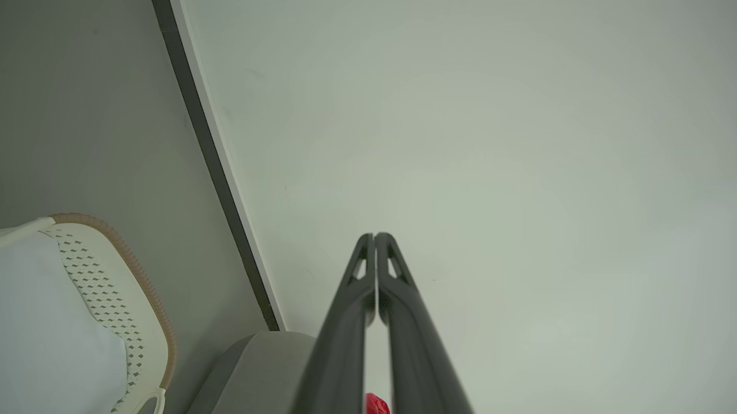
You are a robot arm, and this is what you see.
At what distance from the camera does pixel (496, 360) appear, in inches?
Answer:
39.9 inches
At what distance from the camera does pixel (475, 380) appear, in inches?
Answer:
42.3 inches
At what distance from the camera does pixel (508, 367) appear, in inches?
Answer:
40.4 inches
At what distance from the camera does pixel (71, 66) appear, in inches?
Answer:
16.3 inches
At what distance from the camera does pixel (329, 34) appear, in inches?
Answer:
23.2 inches
At what distance from the camera does pixel (114, 147) appear, in inches?
Answer:
19.2 inches
